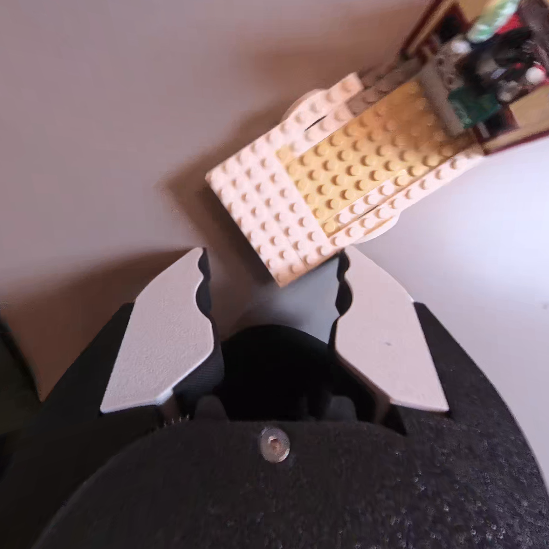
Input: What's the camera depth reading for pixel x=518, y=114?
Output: The camera sees pixel x=518, y=114 at a depth of 90 mm.
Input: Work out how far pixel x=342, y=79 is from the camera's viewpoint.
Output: From where the picture was taken, pixel x=342, y=79 is about 130 mm away.
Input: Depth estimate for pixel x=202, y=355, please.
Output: As far as I can tell, pixel x=202, y=355 is 72 mm from the camera.
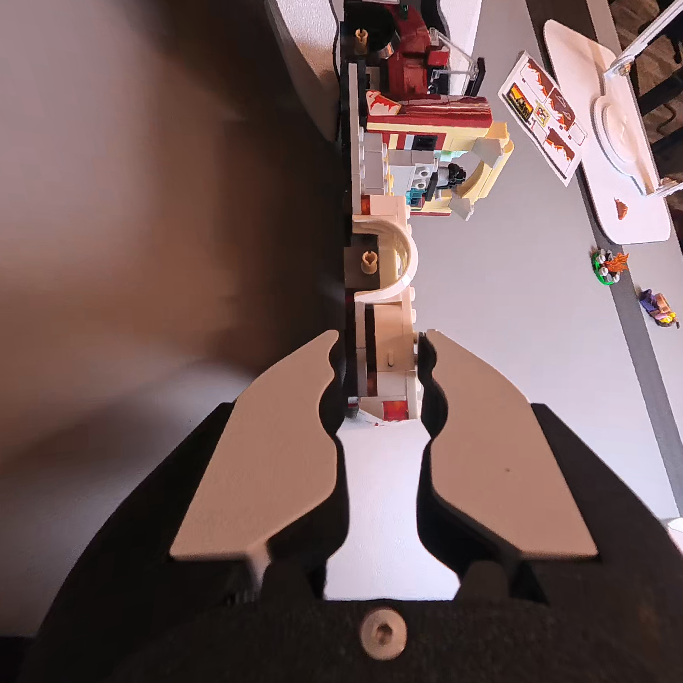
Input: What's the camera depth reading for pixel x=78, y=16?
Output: The camera sees pixel x=78, y=16 at a depth of 175 mm.
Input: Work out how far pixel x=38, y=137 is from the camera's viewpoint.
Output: From where the picture was taken, pixel x=38, y=137 is about 158 mm away.
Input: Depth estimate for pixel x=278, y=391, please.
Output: As far as I can tell, pixel x=278, y=391 is 101 mm from the camera.
